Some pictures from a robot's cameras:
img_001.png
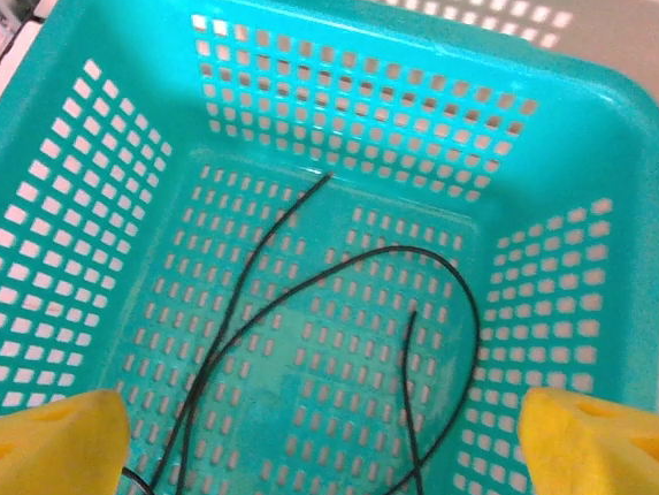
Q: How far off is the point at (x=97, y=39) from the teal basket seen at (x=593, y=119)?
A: about 22.0 centimeters
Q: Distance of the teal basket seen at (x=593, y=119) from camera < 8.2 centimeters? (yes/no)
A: no
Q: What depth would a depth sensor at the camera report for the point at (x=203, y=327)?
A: about 25.3 centimeters
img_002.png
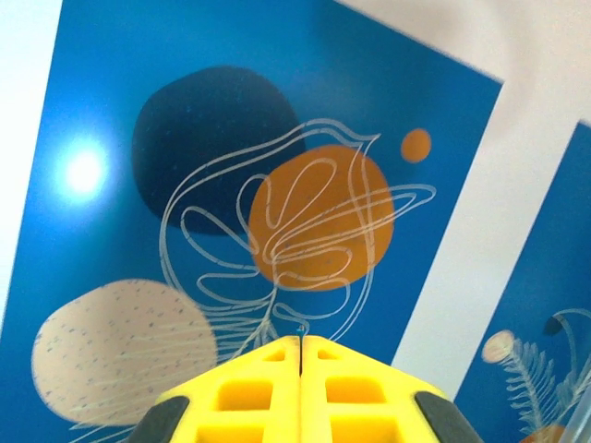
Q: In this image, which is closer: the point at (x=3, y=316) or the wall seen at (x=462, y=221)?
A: the point at (x=3, y=316)
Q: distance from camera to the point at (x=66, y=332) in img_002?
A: about 34.0 centimeters
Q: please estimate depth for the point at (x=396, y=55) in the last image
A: about 35.6 centimeters
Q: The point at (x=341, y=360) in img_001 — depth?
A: about 25.2 centimeters
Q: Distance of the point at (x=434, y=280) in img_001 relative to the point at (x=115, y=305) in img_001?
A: about 18.2 centimeters
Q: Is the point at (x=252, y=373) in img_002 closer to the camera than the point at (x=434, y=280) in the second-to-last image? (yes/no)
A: yes
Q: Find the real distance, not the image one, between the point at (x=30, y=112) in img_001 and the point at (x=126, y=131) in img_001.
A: about 5.5 centimeters
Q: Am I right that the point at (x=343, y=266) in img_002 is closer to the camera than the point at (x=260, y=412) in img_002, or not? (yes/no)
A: no
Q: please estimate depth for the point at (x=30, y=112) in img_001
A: about 17.7 centimeters
